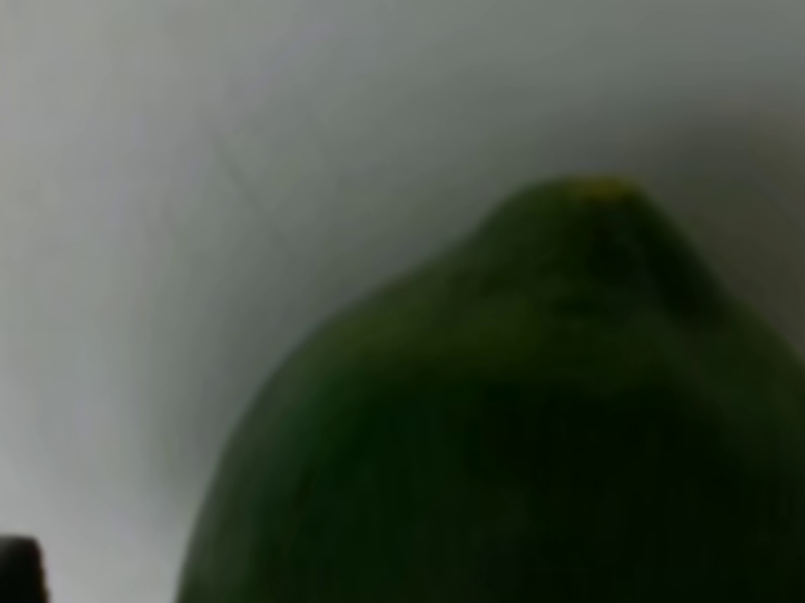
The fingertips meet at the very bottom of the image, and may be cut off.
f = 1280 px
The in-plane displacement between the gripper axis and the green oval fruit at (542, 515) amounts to 1 millimeter right and 21 millimeters up.
